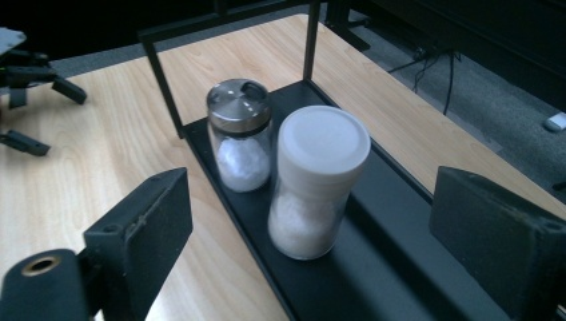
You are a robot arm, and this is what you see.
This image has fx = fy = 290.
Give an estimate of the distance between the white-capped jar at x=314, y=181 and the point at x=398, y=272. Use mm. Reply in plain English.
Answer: distance from the white-capped jar at x=314, y=181 to the point at x=398, y=272 is roughly 157mm
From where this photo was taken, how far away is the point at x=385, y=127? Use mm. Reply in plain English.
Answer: The distance from the camera to the point at x=385, y=127 comes out to 397mm.
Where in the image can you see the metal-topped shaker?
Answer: x=240, y=134
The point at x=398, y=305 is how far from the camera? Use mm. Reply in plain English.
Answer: The image puts the point at x=398, y=305 at a depth of 247mm.
